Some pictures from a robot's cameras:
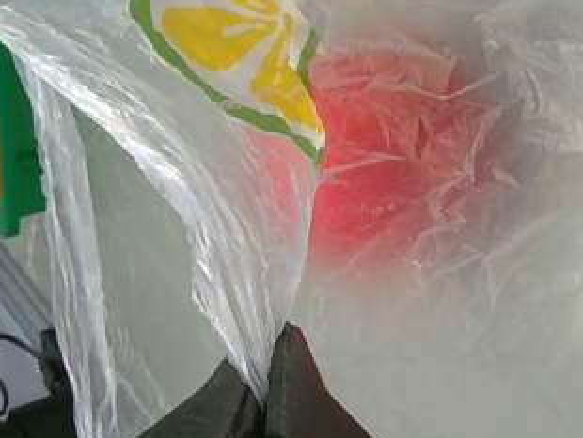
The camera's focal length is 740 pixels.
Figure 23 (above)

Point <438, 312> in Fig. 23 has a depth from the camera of 31.8 centimeters.
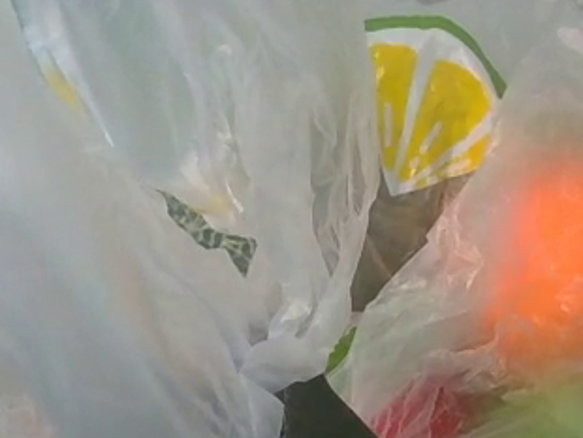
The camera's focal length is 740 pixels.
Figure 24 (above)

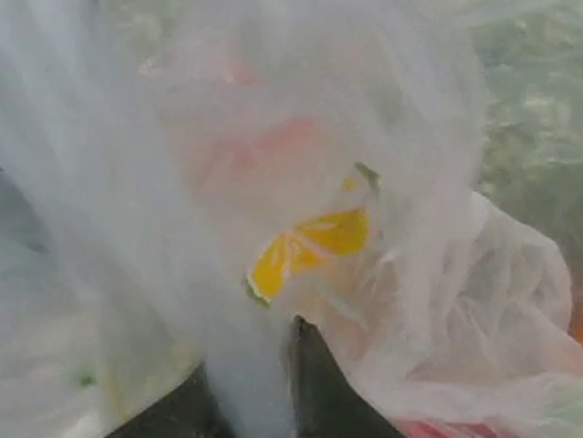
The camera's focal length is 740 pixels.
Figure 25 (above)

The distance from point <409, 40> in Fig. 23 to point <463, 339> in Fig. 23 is 12.7 centimeters.
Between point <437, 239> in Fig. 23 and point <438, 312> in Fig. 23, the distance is 3.2 centimeters.
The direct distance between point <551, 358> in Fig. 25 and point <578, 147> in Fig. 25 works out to 7.8 centimeters.
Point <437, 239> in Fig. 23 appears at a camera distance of 31.3 centimeters.
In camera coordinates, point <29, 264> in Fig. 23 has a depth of 70.1 centimeters.
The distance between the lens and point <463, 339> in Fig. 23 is 31.0 centimeters.
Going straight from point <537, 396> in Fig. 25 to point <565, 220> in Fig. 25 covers 8.1 centimeters.
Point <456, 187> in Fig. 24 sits 19.8 centimeters from the camera.
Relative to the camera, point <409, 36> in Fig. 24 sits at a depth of 20.9 centimeters.
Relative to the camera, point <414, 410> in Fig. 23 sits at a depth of 33.0 centimeters.
